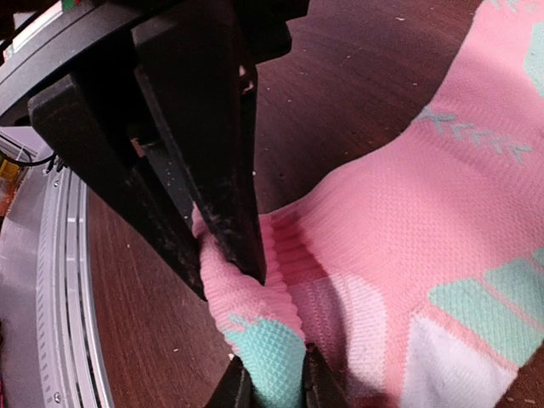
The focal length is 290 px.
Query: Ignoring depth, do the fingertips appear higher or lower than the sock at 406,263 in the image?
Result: lower
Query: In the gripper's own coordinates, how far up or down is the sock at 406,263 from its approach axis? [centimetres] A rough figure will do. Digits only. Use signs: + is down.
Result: -4
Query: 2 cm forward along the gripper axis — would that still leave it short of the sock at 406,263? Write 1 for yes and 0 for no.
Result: 0
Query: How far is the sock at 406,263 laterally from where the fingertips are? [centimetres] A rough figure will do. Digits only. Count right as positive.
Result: 4
